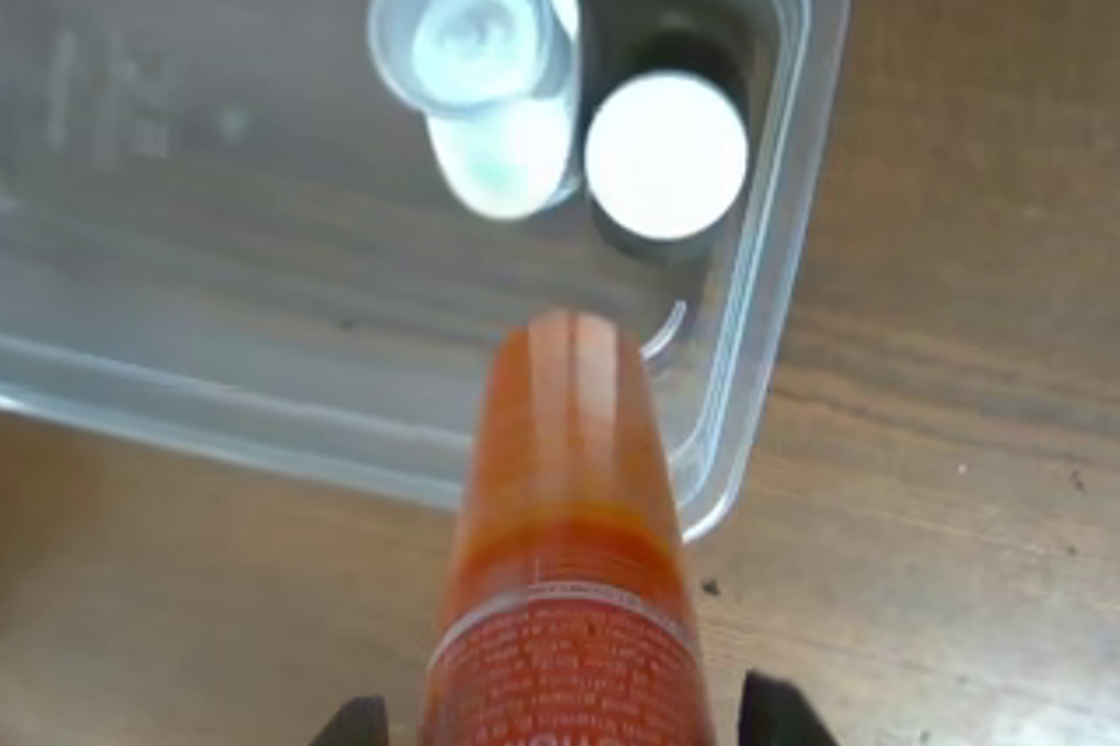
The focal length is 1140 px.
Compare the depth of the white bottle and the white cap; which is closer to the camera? The white bottle
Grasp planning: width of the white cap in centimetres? ~3.1 centimetres
